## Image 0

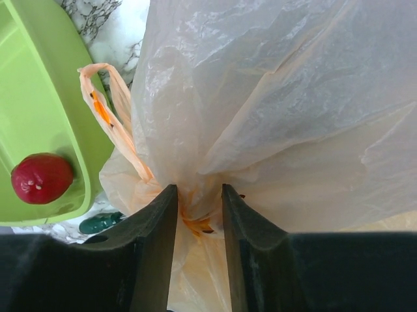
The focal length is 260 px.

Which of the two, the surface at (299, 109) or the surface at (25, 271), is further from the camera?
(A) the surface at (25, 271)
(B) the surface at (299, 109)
(B)
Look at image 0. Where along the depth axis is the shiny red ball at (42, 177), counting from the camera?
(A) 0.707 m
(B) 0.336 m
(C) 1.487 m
(B)
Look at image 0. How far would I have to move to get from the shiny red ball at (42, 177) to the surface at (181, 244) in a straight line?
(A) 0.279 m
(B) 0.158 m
(A)
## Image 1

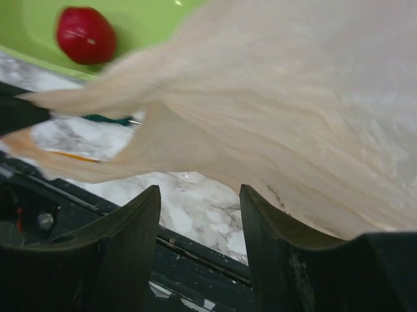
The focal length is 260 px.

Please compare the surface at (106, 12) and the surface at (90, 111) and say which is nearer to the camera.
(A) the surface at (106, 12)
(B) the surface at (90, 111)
(B)
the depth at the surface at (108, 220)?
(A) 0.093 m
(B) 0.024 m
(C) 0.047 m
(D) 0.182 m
(A)
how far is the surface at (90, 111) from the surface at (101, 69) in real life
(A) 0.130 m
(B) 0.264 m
(B)
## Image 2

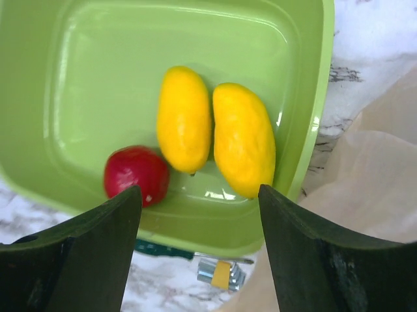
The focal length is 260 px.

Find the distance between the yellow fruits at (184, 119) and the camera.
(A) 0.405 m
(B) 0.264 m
(B)
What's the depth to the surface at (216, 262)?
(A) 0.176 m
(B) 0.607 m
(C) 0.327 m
(C)
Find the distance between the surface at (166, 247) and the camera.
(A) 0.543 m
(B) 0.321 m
(B)
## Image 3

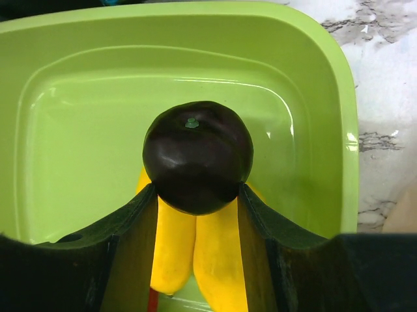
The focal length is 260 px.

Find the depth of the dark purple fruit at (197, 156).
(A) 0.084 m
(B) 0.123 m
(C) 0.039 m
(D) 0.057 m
(B)
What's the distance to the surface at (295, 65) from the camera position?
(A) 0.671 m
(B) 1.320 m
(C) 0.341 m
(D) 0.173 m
(D)
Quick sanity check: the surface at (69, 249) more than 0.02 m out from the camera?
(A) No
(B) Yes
(B)
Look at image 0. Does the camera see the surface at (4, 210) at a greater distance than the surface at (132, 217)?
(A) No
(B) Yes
(B)
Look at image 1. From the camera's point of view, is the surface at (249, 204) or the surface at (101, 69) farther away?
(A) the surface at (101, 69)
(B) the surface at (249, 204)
(A)
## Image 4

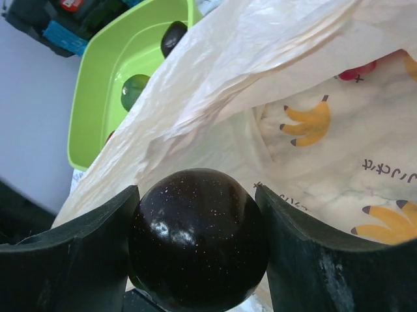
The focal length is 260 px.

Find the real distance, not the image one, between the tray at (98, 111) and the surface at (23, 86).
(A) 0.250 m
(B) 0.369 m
(A)
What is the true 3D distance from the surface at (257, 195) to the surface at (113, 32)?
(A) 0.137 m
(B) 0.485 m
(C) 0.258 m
(B)
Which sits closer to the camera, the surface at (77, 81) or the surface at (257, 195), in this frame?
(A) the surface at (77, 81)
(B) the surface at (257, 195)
(B)
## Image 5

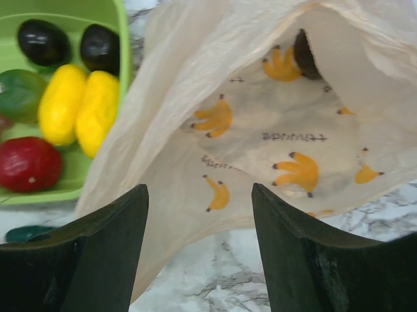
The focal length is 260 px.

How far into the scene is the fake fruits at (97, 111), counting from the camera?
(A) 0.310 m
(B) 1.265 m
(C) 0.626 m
(A)
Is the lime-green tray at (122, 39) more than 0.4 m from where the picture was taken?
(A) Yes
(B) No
(B)
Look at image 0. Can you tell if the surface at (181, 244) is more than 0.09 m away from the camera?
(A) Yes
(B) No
(A)
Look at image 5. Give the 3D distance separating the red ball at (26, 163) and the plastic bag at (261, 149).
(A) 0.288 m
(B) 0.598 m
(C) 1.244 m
(A)
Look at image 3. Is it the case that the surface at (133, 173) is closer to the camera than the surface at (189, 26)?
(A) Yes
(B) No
(B)
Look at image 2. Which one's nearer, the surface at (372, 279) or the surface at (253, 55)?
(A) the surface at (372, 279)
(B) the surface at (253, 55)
(A)
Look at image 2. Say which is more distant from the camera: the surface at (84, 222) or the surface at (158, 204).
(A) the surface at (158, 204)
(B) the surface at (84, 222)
(A)
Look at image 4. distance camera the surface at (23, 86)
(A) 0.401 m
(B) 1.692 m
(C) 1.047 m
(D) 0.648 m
(D)
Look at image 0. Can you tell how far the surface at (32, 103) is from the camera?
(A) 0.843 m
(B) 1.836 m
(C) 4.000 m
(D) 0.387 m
(D)
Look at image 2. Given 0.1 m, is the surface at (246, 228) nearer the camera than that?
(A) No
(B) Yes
(A)
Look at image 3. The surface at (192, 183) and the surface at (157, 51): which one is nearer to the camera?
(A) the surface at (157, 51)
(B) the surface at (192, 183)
(B)
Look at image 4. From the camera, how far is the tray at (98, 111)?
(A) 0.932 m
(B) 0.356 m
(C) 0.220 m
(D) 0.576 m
(D)
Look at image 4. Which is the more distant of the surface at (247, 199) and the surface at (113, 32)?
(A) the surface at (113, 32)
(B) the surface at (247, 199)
(A)
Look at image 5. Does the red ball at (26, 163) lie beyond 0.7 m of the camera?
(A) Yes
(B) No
(B)
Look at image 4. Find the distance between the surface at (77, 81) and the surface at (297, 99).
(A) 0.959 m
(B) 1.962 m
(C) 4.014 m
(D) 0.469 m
(D)
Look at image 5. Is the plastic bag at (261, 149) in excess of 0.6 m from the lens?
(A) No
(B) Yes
(A)
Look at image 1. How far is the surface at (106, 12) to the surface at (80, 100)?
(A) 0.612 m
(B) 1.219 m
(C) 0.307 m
(C)
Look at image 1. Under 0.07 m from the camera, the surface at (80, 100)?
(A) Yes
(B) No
(B)
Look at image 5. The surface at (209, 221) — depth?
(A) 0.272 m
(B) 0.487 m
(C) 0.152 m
(A)
